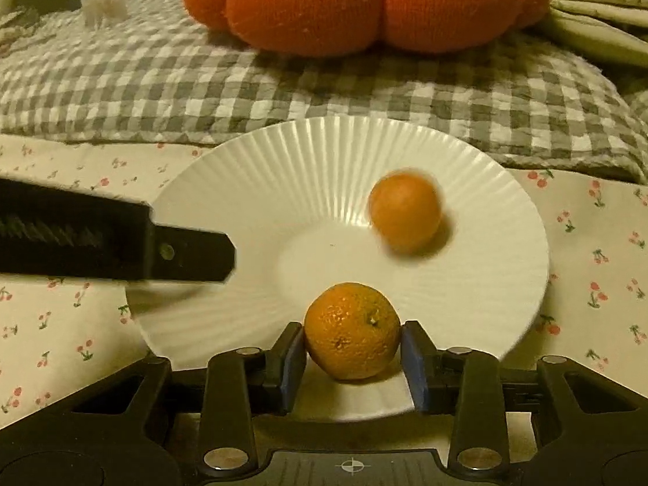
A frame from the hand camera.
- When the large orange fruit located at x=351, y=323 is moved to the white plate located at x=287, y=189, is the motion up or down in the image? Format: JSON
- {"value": "up"}
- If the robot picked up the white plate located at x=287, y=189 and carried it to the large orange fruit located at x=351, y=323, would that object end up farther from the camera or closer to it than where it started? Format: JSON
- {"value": "closer"}
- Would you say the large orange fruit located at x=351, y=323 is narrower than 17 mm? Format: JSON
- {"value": false}
